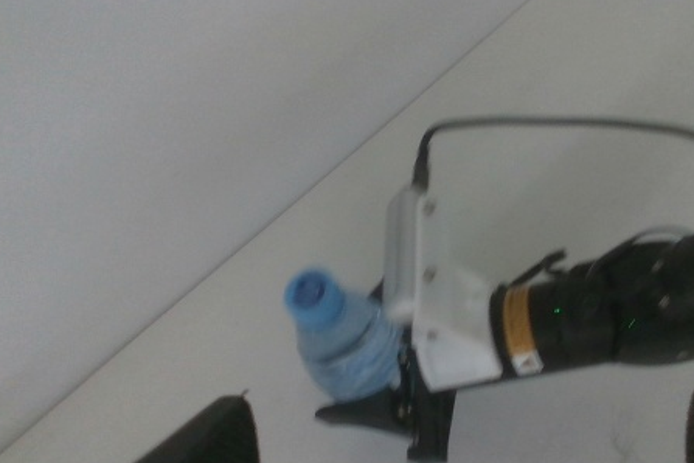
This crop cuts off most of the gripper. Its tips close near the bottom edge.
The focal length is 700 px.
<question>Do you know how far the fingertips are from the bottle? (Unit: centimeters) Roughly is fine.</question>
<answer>The bottle is 30 centimetres away.</answer>
